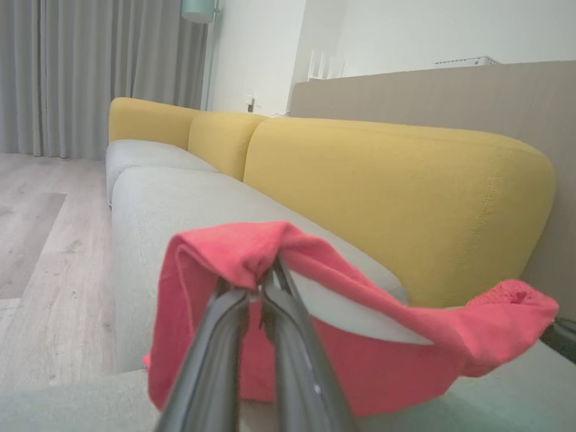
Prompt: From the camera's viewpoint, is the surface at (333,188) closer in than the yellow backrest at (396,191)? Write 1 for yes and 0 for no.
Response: 0

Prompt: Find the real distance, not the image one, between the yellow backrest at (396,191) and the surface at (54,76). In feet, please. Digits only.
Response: 10.9

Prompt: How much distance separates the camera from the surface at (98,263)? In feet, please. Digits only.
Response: 3.4

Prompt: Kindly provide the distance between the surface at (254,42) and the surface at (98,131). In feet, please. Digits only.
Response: 6.3

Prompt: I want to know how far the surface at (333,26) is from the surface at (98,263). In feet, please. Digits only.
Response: 5.9

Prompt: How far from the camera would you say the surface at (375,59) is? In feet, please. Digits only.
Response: 5.3

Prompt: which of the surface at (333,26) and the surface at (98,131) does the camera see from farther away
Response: surface at (98,131)

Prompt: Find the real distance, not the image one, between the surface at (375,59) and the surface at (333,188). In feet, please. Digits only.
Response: 3.5

